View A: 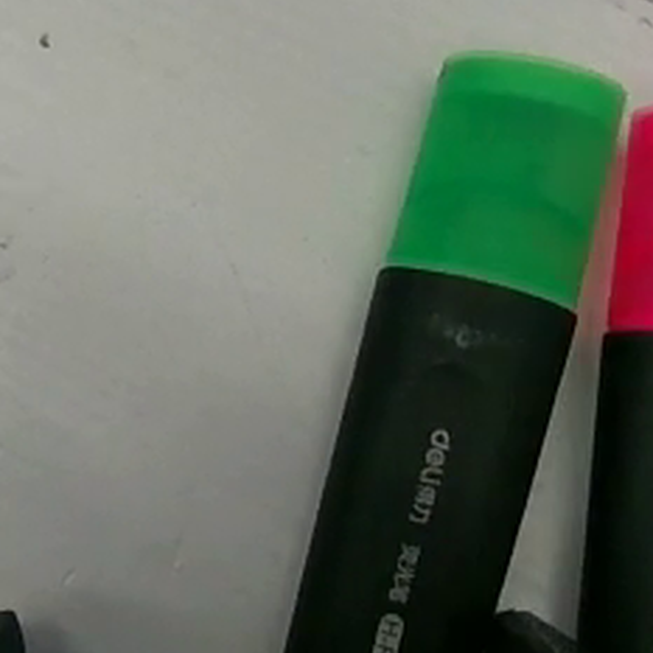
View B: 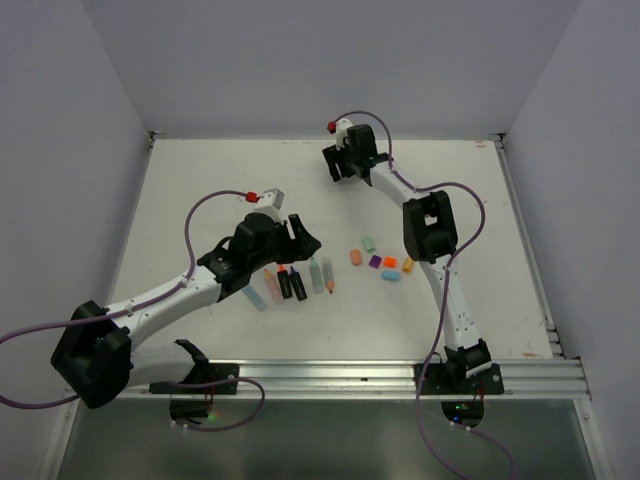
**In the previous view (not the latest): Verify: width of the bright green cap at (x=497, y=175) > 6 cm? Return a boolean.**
False

